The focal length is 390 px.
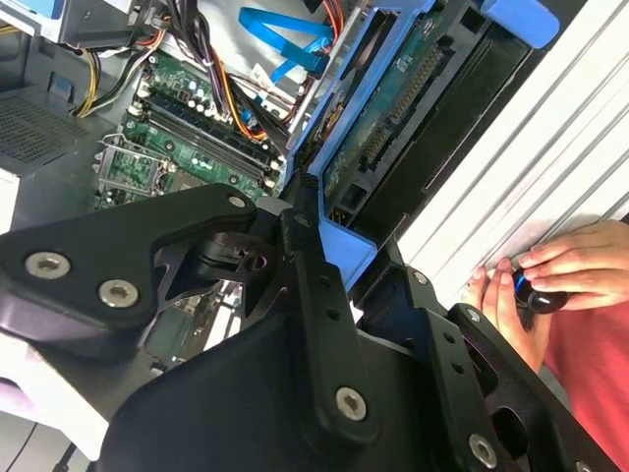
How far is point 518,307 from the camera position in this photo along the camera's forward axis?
0.476 metres

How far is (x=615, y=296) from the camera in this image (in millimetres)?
432

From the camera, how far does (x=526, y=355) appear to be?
479 mm

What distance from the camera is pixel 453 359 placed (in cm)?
8.8

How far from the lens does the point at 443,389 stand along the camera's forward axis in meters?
0.078

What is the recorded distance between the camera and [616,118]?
1.318ft

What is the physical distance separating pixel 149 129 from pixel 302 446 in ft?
1.342

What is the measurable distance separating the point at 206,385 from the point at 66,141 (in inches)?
14.46

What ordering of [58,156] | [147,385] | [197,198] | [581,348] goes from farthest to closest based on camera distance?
[581,348] > [58,156] > [197,198] > [147,385]

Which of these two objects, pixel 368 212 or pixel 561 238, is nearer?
pixel 368 212

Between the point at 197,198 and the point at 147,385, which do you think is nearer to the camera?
the point at 147,385

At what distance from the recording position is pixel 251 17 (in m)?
0.245

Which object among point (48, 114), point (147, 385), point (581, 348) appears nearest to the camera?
point (147, 385)

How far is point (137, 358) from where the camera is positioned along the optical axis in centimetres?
7.1

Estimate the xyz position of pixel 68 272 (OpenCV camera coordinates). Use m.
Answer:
(-0.042, 0.007, 0.067)

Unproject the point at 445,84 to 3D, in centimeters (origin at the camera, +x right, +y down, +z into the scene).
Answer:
(4.0, -4.4, 11.5)

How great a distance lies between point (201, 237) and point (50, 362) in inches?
1.80

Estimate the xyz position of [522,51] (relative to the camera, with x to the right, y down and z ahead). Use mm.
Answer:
(58, -50, 107)

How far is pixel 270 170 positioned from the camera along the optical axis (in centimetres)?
40.8

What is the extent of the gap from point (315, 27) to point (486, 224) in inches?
12.35

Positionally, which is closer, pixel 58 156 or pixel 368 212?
pixel 368 212

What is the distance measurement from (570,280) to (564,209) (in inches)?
3.44

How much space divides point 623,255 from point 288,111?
0.381m
